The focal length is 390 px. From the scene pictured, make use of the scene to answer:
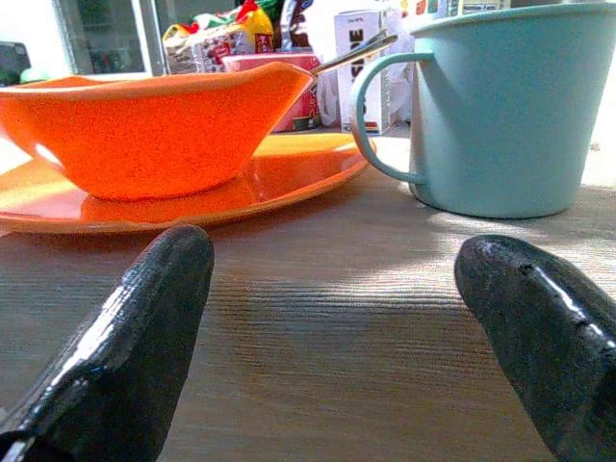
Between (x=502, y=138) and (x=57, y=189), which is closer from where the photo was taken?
(x=502, y=138)

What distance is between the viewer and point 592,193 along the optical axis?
19.6cm

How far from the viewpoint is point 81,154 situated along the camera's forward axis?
6.68 inches

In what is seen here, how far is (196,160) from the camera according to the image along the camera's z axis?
7.43 inches

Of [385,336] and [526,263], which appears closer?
[526,263]

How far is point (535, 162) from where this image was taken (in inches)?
6.38

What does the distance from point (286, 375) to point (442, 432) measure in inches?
2.23

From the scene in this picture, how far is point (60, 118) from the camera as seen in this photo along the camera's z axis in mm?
153

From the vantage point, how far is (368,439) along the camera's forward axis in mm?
143

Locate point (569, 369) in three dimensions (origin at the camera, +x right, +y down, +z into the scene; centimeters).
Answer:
(4.3, 2.4, 6.4)

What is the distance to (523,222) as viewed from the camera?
0.564 feet

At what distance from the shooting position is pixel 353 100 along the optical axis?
0.171 meters

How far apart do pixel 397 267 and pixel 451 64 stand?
0.094m

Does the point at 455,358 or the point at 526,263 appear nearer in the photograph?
the point at 526,263

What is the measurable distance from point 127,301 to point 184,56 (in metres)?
0.589

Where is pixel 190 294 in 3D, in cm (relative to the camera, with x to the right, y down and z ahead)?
(-2.5, 1.5, 8.2)

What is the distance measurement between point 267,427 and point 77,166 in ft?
0.464

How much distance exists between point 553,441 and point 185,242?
0.081m

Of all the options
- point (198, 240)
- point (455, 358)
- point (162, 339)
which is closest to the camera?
point (162, 339)

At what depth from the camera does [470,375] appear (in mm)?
116

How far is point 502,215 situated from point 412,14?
29.2 centimetres

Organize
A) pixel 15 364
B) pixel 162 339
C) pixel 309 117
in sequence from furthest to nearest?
pixel 309 117
pixel 15 364
pixel 162 339

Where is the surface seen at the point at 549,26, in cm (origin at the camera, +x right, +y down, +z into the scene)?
(8.8, -7.2, 14.0)
